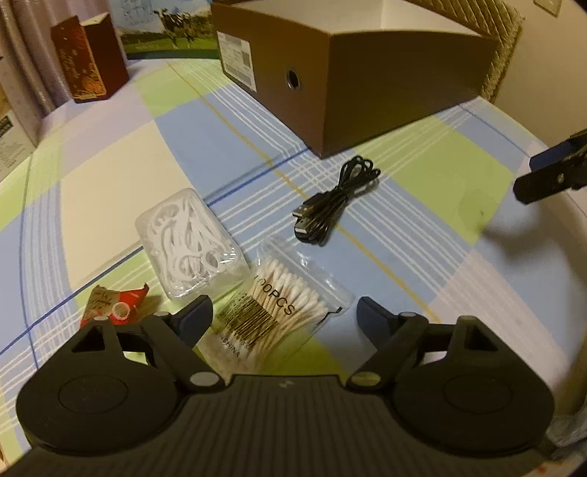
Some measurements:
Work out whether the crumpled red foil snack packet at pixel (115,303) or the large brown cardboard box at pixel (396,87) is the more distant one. I think the large brown cardboard box.
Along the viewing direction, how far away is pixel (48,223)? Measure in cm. It's about 21.3 cm away.
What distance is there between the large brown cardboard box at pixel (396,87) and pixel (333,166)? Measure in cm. My estimate is 10.1 cm.
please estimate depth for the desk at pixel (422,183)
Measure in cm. It's 23.5 cm away.
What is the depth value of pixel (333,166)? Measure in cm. I'd say 24.6 cm.
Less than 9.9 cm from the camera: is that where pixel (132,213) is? no
